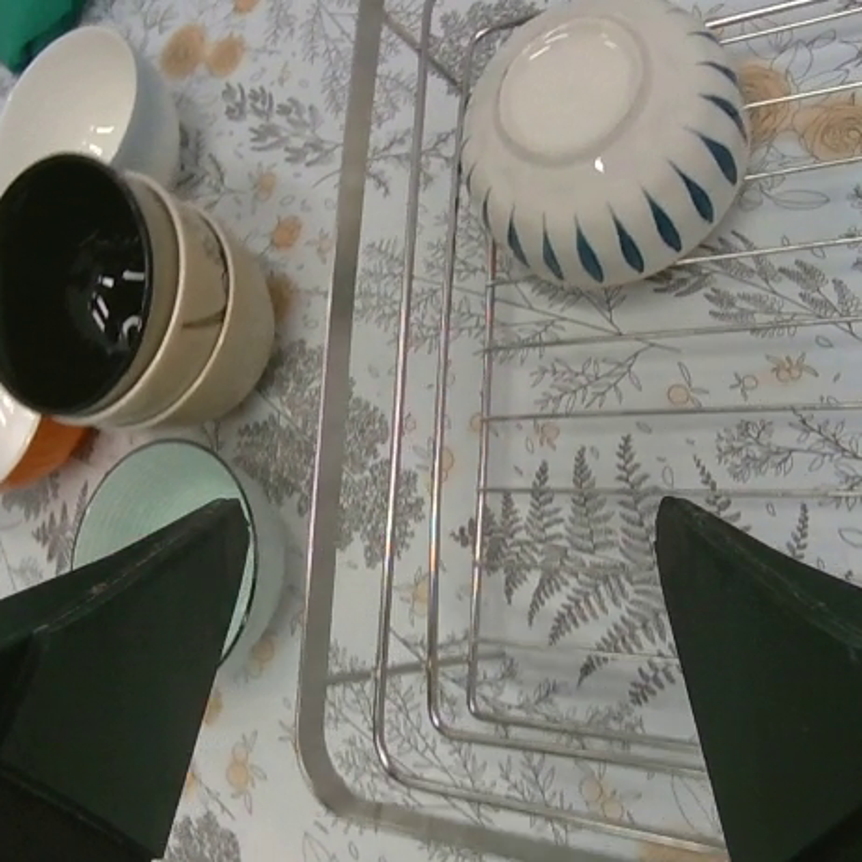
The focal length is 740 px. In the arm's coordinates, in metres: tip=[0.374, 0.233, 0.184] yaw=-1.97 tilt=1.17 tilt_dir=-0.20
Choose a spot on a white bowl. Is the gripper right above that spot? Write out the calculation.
White bowl: at (607, 152)
Where the gripper would land: (624, 564)
Error right in the image ≈ 0.019 m, ignoring height (the point only appears left of the landing spot because of the viewpoint)
Error up in the image ≈ 0.131 m
Image right, in the arm's axes = (cos(yaw), sin(yaw)) = (cos(-1.97), sin(-1.97)) = (-0.389, -0.921)
Image up, in the arm's axes = (-sin(yaw), cos(yaw)) = (0.921, -0.389)
Move = error right × image right + error up × image up = 0.019 × (-0.389, -0.921) + 0.131 × (0.921, -0.389) = (0.113, -0.068) m
Target = tip + move = (0.374, 0.233) + (0.113, -0.068) = (0.487, 0.165) m
Length of the move = √(0.113² + (-0.068)²) = 0.132 m
Lined up (within 0.02 m)? 0.132 ≥ 0.02, so no
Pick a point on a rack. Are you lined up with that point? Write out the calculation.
Rack: at (519, 726)
Where the gripper would land: (624, 564)
Error right in the image ≈ -0.045 m
Error up in the image ≈ -0.065 m
Image right, in the arm's axes = (cos(yaw), sin(yaw)) = (cos(-1.97), sin(-1.97)) = (-0.389, -0.921)
Image up, in the arm's axes = (-sin(yaw), cos(yaw)) = (0.921, -0.389)
Move = error right × image right + error up × image up = -0.045 × (-0.389, -0.921) + (-0.065) × (0.921, -0.389) = (-0.042, 0.067) m
Target = tip + move = (0.374, 0.233) + (-0.042, 0.067) = (0.332, 0.300) m
Length of the move = √((-0.042)² + 0.067²) = 0.079 m
Lined up (within 0.02 m)? 0.079 ≥ 0.02, so no
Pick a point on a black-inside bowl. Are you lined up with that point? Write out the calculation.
Black-inside bowl: at (64, 275)
Where the gripper would land: (624, 564)
Error right in the image ≈ -0.240 m
Error up in the image ≈ 0.134 m
Image right, in the arm's axes = (cos(yaw), sin(yaw)) = (cos(-1.97), sin(-1.97)) = (-0.389, -0.921)
Image up, in the arm's axes = (-sin(yaw), cos(yaw)) = (0.921, -0.389)
Move = error right × image right + error up × image up = -0.240 × (-0.389, -0.921) + 0.134 × (0.921, -0.389) = (0.217, 0.169) m
Target = tip + move = (0.374, 0.233) + (0.217, 0.169) = (0.591, 0.402) m
Length of the move = √(0.217² + 0.169²) = 0.275 m
Lined up (within 0.02 m)? 0.275 ≥ 0.02, so no
